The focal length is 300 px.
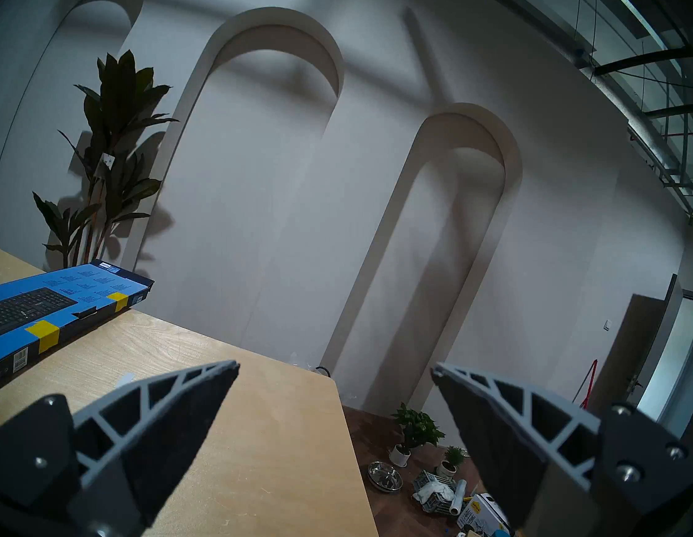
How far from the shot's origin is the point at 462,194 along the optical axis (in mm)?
2072

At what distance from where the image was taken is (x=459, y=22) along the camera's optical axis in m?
1.72

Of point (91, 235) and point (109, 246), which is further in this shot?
point (109, 246)

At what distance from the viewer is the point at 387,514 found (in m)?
1.39

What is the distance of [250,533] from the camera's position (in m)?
0.25

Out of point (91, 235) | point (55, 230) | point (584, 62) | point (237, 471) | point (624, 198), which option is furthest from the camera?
point (624, 198)

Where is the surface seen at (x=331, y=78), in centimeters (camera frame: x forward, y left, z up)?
(181.2, 9.0, 119.1)

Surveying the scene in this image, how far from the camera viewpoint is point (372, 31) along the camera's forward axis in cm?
163.3

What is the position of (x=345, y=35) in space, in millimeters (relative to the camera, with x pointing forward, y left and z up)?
(1608, 1, 1341)

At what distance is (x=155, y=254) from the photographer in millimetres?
1760

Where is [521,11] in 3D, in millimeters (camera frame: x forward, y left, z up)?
(1788, -1260, 1845)

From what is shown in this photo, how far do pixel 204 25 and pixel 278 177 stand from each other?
3.159 feet

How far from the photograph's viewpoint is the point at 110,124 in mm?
1264

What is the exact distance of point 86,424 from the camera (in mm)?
56

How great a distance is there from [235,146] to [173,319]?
1.15 meters

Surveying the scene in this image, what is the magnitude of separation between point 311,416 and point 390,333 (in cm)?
166.2

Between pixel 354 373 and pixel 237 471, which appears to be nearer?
pixel 237 471

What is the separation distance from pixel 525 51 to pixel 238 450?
8.712 feet

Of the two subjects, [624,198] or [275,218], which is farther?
[624,198]

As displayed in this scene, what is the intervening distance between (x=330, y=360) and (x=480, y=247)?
1322 mm

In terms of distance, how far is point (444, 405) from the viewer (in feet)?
6.67

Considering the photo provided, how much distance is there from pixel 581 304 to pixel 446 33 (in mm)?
2390

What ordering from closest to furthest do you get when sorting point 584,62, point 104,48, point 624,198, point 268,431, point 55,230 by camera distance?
1. point 268,431
2. point 55,230
3. point 104,48
4. point 584,62
5. point 624,198
